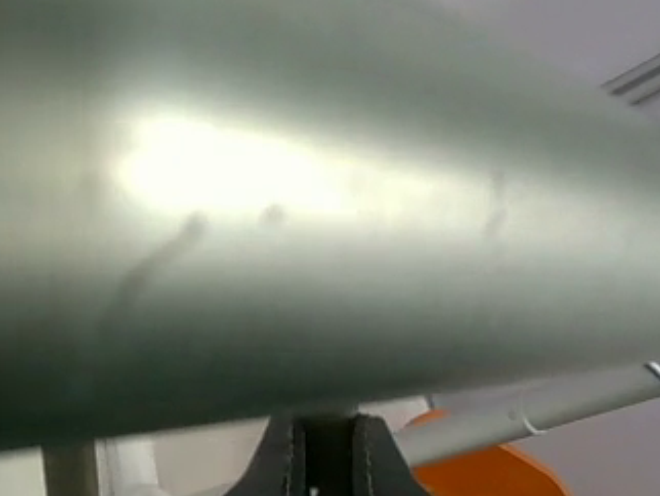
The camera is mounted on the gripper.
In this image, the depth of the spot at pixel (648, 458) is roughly 838 mm.
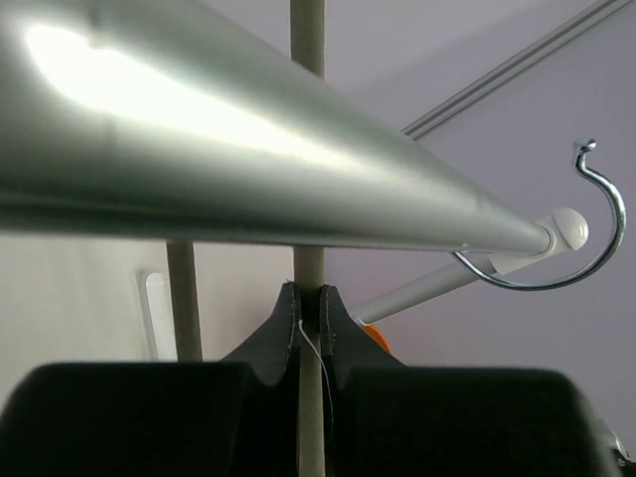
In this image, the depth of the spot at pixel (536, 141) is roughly 744 mm.
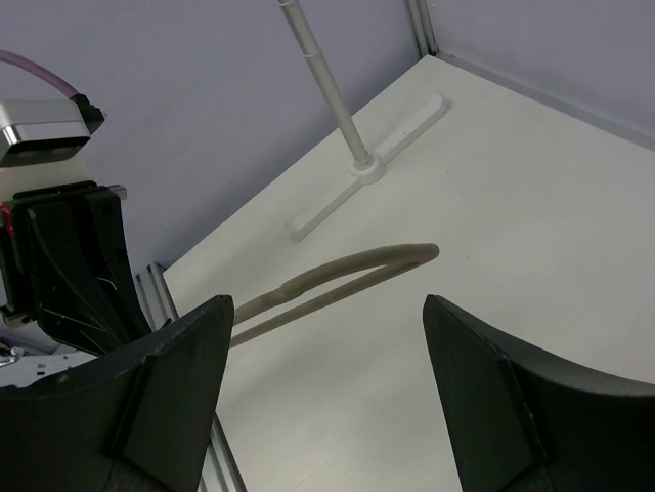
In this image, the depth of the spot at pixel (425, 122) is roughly 705 mm.
